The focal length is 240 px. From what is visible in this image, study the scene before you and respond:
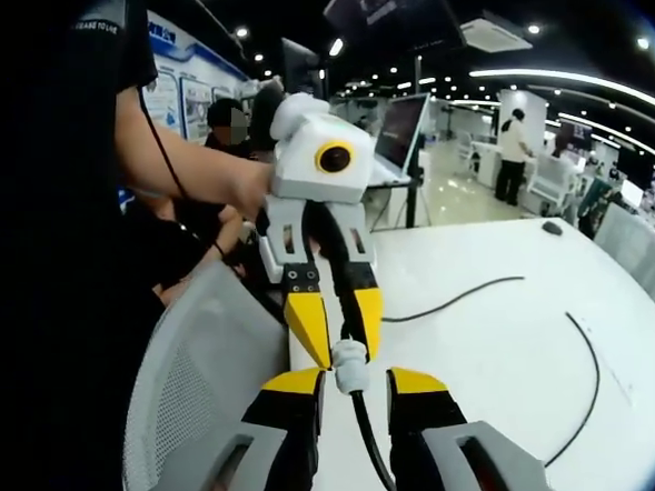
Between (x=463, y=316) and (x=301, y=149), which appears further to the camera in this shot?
(x=463, y=316)

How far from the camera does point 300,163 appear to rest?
156mm

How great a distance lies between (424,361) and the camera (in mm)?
296

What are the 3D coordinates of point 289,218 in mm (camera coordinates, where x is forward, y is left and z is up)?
(169, 28, 20)

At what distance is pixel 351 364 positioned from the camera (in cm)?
11.5

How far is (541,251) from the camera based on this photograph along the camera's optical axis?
0.497 m

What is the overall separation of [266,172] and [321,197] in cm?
7.0

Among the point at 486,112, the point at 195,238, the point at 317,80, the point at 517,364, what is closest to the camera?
the point at 517,364

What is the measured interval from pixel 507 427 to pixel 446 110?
20.557 feet

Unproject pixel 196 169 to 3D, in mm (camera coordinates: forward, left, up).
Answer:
(234, 154, 90)

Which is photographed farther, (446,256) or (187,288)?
(446,256)

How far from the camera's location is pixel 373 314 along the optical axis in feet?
0.469

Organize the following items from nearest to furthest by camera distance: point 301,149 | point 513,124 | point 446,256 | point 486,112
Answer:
point 301,149
point 446,256
point 513,124
point 486,112

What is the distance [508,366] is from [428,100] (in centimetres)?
58.3

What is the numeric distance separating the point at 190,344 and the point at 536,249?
85.4cm

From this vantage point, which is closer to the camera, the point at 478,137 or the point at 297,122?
the point at 297,122

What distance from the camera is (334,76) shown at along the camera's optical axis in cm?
423.9

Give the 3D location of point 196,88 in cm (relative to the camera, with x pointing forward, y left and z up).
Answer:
(180.9, 143.6, 168.7)

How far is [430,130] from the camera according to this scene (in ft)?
15.498

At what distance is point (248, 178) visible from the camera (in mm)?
216

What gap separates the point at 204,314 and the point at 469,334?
404 millimetres

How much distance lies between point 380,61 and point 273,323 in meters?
5.404

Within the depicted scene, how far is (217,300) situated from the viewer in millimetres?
288
